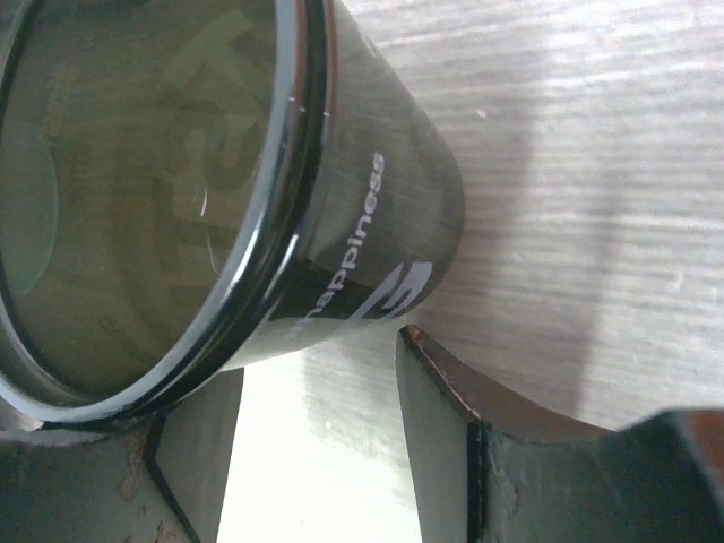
distance camera the spot at pixel (710, 123)
(in inches) No need to be exact.
5 inches.

Find the depth of the spot at pixel (600, 58). (in inches) No need to be exact.
5 inches.

The spot at pixel (101, 50) or the spot at pixel (78, 516), which one's closer?
The spot at pixel (78, 516).

distance the spot at pixel (600, 58) and the spot at pixel (669, 121)
(in inches) No need to be exact.
1 inch.

Give me the range from the camera to the spot at pixel (669, 121). (in inches) No need to be exact.
5 inches.

Taking 7 inches as the threshold, is the spot at pixel (458, 396) beyond it from the camera?
No.

